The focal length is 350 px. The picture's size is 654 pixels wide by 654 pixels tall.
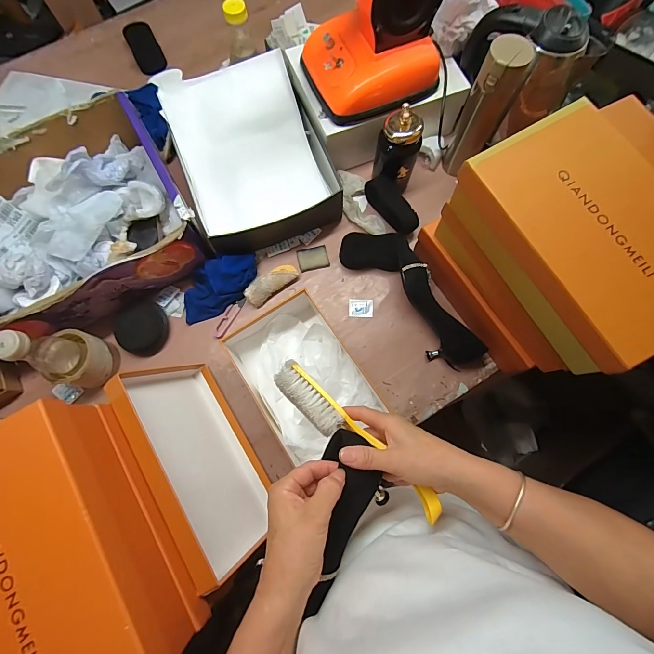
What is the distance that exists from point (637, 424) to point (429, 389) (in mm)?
479

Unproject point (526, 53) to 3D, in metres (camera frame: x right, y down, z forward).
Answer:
(0.288, -0.394, 0.499)

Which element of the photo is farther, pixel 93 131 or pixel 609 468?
pixel 609 468

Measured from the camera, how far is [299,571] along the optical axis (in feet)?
0.96

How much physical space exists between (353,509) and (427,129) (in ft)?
2.25

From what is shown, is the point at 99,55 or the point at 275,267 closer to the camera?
the point at 275,267

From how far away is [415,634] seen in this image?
23.1cm

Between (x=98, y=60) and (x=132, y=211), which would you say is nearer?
(x=132, y=211)

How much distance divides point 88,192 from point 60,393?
1.211 feet

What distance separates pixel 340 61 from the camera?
58.5cm

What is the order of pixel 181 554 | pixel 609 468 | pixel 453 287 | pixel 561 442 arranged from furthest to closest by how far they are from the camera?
pixel 561 442, pixel 609 468, pixel 453 287, pixel 181 554

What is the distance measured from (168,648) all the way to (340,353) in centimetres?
39.9

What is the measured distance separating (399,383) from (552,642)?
16.82 inches

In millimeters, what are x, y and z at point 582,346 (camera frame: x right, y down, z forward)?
(292, 23, 395)

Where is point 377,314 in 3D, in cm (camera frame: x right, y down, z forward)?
(9.6, -2.4, 65.3)

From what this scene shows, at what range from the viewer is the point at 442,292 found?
0.66 meters

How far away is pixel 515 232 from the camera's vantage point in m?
0.40

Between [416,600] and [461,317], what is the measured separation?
1.577 ft

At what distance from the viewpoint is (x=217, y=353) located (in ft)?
2.10

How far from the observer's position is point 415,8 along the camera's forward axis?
0.53 m

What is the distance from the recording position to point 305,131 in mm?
685

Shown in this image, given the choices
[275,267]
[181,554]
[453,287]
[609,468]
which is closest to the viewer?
[181,554]

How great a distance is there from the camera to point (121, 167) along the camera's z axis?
0.64m
